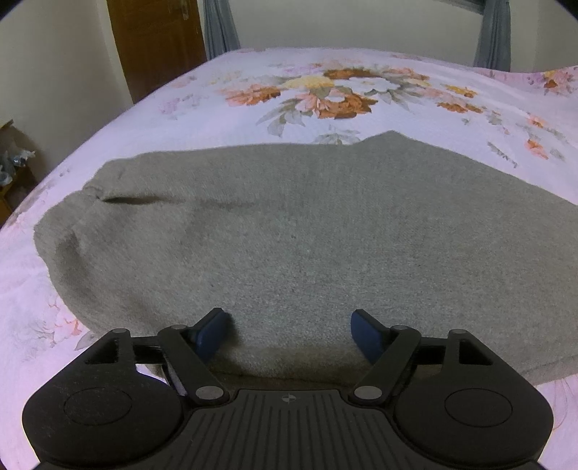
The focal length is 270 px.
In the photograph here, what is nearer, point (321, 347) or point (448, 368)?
point (448, 368)

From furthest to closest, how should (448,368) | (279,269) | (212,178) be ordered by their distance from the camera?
(212,178), (279,269), (448,368)

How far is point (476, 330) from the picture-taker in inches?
5.09

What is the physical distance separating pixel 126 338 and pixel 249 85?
545 millimetres

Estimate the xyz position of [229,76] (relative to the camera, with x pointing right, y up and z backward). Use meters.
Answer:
(-0.152, 0.439, -0.567)

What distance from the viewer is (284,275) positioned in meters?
0.17

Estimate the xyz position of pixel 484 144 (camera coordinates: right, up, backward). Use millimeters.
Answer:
(270, 148, -283)

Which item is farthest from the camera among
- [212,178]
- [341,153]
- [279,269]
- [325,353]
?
[341,153]

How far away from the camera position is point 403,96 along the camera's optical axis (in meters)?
0.39

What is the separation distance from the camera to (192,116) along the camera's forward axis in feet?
1.28

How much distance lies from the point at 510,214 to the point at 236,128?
0.34 m

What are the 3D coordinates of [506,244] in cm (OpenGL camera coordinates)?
(17.1, 0.5, -16.4)

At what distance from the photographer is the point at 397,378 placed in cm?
6.7

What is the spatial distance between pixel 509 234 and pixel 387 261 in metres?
0.12

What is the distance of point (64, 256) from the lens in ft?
0.50

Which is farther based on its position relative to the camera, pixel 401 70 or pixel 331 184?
pixel 401 70

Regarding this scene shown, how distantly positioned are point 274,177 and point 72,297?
185mm

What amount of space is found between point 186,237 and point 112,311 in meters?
0.07

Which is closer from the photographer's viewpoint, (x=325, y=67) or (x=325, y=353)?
(x=325, y=353)

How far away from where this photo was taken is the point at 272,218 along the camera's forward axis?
19.0 cm

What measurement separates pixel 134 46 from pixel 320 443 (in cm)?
253.8

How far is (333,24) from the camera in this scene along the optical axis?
4.151 ft

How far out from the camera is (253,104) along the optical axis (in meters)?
0.40
